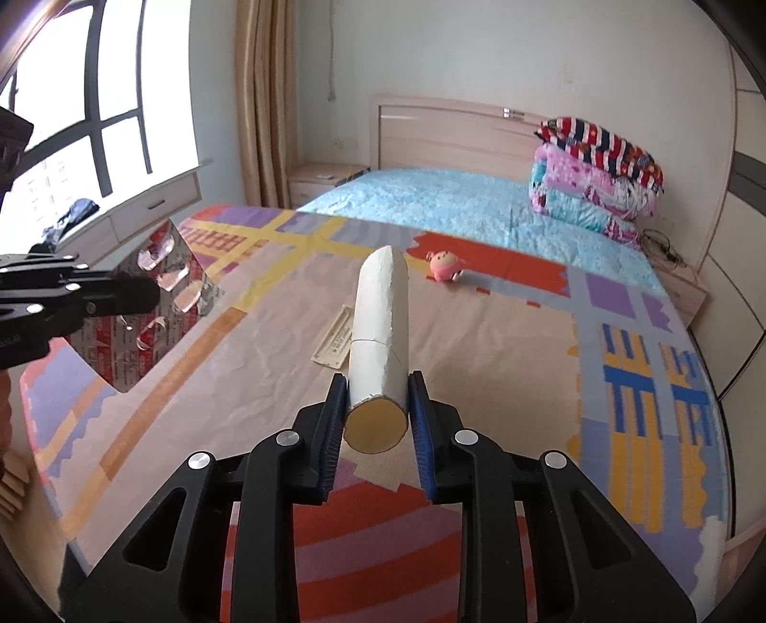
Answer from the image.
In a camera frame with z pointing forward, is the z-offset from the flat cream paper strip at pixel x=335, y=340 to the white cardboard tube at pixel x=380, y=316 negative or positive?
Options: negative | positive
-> negative
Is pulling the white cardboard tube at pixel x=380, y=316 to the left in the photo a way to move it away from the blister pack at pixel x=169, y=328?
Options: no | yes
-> no
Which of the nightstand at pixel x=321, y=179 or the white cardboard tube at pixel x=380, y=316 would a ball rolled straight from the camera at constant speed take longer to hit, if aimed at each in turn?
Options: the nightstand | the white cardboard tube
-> the nightstand
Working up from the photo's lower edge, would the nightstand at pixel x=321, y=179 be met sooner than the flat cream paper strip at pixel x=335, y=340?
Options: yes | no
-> no
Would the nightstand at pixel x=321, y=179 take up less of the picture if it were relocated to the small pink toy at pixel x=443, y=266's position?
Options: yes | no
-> no
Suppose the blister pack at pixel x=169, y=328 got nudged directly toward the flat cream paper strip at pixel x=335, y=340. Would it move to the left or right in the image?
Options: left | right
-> right
